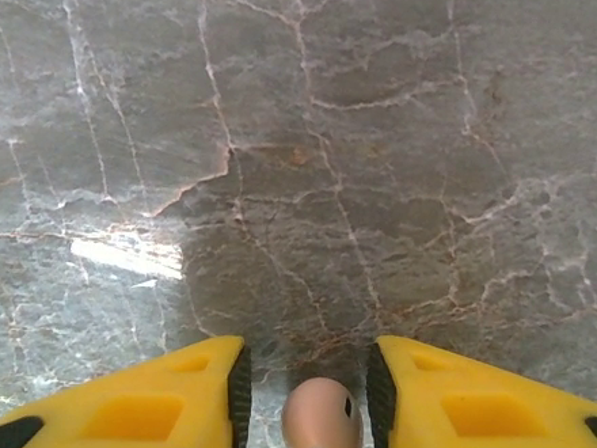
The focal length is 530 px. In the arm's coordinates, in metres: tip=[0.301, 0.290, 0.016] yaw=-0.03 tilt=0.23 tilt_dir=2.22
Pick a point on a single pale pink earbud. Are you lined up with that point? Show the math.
Single pale pink earbud: at (324, 431)
Where the gripper would land: (311, 359)
Error right in the picture: about 0.003 m
Error up in the picture: about -0.007 m
Picture right, in the arm's axes = (cos(yaw), sin(yaw)) = (cos(-0.03), sin(-0.03)) = (1.000, -0.030)
Picture up, in the arm's axes = (-sin(yaw), cos(yaw)) = (0.030, 1.000)
Move = error right * picture right + error up * picture up = 0.003 * (1.000, -0.030) + (-0.007) * (0.030, 1.000) = (0.003, -0.007) m
Target = tip + move = (0.301, 0.290) + (0.003, -0.007) = (0.304, 0.283) m
Length of the move = sqrt(0.003^2 + (-0.007)^2) = 0.008 m
Lined up (within 0.02 m)? 0.008 < 0.02, so yes
